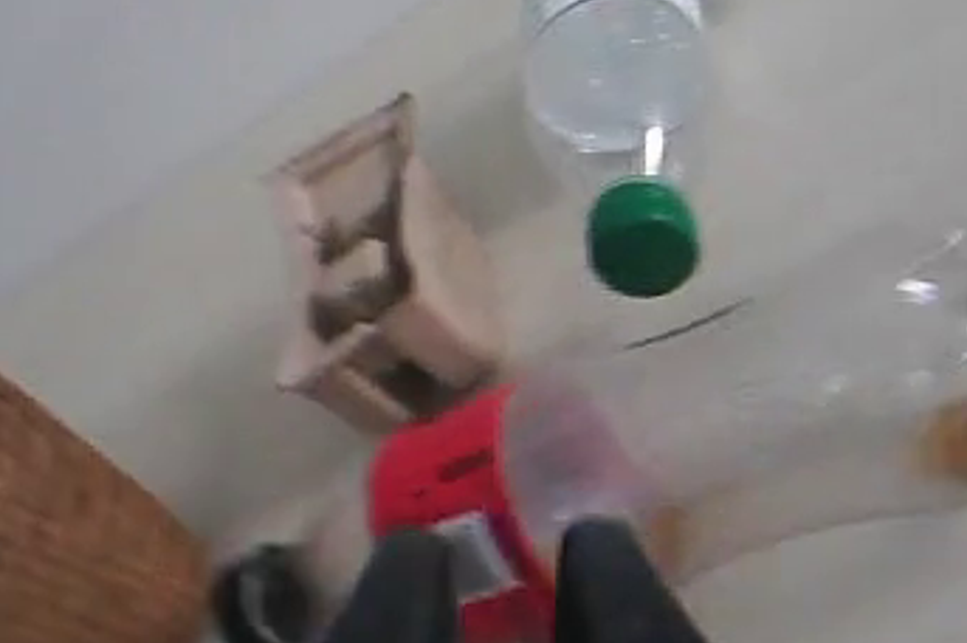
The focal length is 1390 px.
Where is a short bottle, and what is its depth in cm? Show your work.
Pixel: (613, 21)
Opposite edges: (525, 81), (708, 77)
Span in pixels = sqrt((708 - 525)^2 + (81 - 77)^2) = 183 px
True span ≈ 6.1 cm
Distance = focal length * true span / span in pixels = 1390 * 6.1 / 183 = 46.3 cm
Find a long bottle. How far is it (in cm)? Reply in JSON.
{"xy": [878, 387], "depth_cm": 35.5}
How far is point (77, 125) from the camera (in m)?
0.768
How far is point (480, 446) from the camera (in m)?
0.343
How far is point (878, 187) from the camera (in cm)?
40.4
